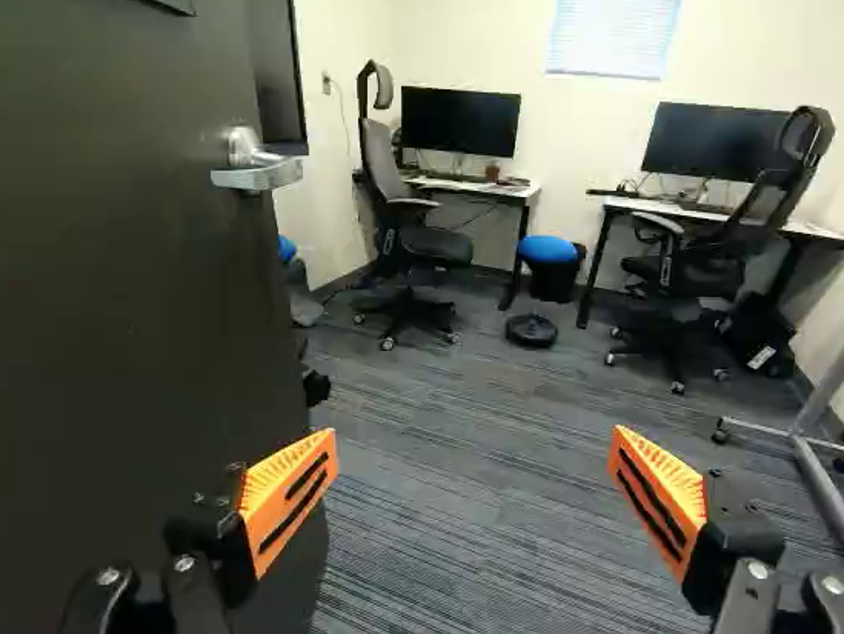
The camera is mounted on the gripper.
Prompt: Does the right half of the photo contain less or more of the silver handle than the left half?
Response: Less.

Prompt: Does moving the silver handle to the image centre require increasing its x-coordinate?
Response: Yes.

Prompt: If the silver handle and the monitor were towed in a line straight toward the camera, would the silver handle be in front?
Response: Yes.

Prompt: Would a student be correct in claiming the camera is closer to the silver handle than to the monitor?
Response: Yes.

